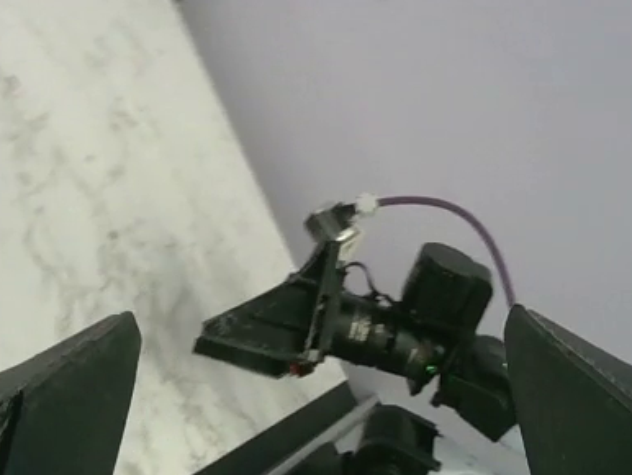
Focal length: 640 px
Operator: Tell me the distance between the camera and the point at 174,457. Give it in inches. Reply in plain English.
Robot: The z-distance from the camera to the point at 174,457 is 20.7 inches.
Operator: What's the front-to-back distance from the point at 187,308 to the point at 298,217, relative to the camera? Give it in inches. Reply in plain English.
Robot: The offset in depth of the point at 298,217 relative to the point at 187,308 is 14.0 inches.
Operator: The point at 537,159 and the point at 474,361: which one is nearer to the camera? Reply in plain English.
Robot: When the point at 537,159 and the point at 474,361 are compared by distance to the camera, the closer is the point at 474,361.
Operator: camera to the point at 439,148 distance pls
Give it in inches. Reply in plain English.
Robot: The estimated depth of the point at 439,148 from the camera is 35.5 inches.
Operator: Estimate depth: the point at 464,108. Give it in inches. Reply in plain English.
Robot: The range from the camera to the point at 464,108 is 34.9 inches.
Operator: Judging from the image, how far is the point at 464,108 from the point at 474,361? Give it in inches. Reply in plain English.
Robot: Straight-line distance, the point at 464,108 to the point at 474,361: 17.8 inches.
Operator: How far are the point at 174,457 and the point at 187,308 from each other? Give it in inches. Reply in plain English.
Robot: The vector from the point at 174,457 to the point at 187,308 has a length of 6.1 inches.
